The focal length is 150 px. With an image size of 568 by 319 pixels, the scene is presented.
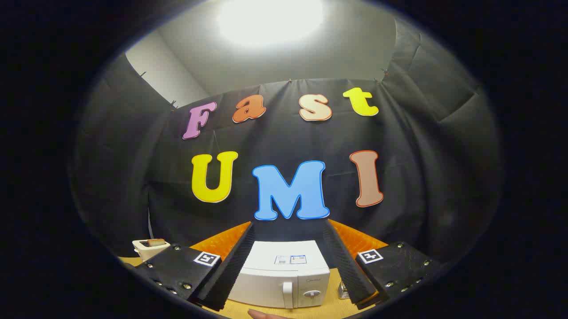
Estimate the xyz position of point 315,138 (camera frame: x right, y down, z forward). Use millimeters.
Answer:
(135, -153, 696)

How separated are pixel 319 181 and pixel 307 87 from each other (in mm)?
719

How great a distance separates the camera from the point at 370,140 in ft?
2.140

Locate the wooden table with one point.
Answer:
(310, 311)

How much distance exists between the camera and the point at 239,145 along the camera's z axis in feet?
2.417

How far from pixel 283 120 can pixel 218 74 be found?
1882mm

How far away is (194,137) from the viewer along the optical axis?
2.608 feet

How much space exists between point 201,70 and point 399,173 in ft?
8.753

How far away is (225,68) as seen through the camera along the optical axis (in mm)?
1533

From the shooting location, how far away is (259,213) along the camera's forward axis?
608mm

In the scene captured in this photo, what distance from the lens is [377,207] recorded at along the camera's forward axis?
55.0 centimetres

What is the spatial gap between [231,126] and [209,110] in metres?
0.307

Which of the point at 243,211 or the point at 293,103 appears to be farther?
the point at 293,103

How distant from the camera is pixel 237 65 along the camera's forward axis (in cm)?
151.5

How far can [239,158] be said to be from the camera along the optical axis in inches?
27.86

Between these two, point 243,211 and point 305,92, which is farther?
point 305,92

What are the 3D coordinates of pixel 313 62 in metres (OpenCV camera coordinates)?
(0.370, -1.698, 1.553)

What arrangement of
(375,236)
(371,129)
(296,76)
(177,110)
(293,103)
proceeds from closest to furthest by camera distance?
1. (375,236)
2. (371,129)
3. (293,103)
4. (177,110)
5. (296,76)
